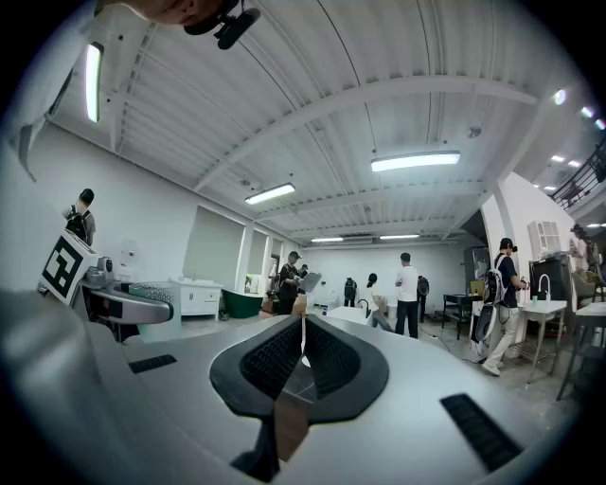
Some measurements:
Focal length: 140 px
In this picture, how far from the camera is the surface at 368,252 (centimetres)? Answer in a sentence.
The scene depth at the surface at 368,252 is 501 centimeters.
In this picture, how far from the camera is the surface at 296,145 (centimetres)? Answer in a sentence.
The scene depth at the surface at 296,145 is 185 centimeters.
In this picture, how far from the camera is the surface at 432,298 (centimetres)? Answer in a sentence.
The scene depth at the surface at 432,298 is 361 centimeters.
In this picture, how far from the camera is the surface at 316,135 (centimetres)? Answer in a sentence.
The scene depth at the surface at 316,135 is 166 centimeters.
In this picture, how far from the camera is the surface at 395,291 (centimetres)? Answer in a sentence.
The scene depth at the surface at 395,291 is 432 centimeters.
